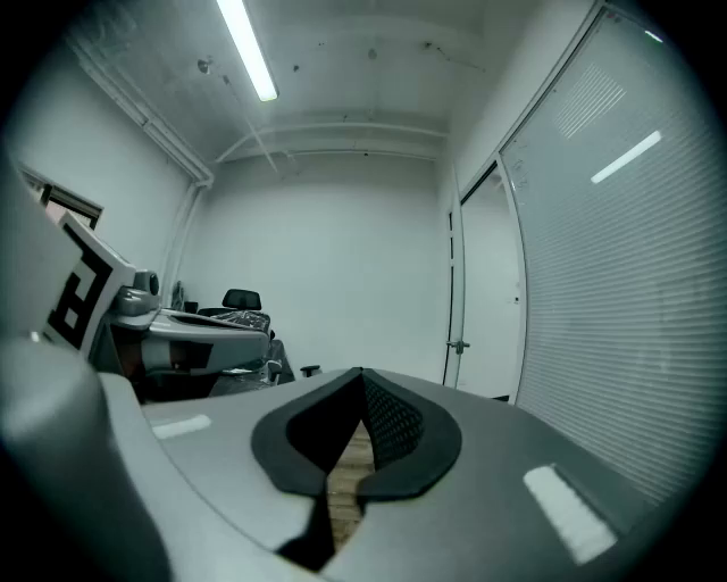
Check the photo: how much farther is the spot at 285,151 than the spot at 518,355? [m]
1.04

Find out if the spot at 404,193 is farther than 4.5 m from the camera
Nope

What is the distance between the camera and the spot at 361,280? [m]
1.76

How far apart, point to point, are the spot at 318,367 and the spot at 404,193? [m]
2.18

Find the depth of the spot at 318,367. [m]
1.67

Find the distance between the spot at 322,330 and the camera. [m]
1.73

